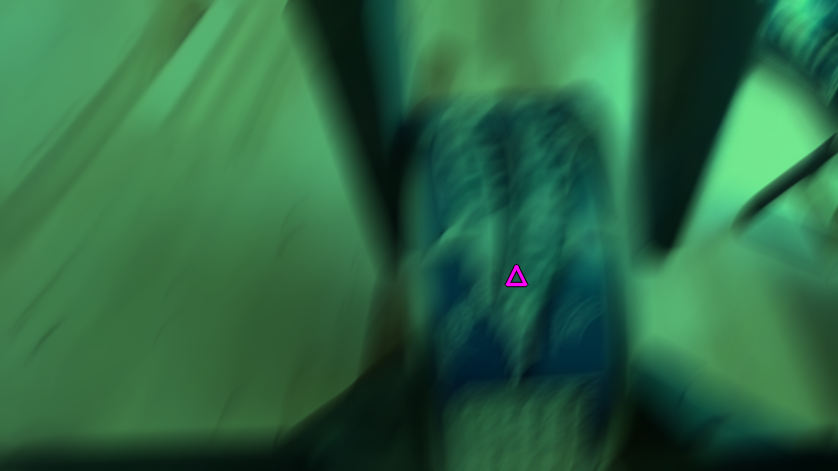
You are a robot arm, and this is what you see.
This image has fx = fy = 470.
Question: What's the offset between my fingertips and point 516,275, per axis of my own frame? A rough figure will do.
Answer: left 0 cm / up 3 cm / back 3 cm

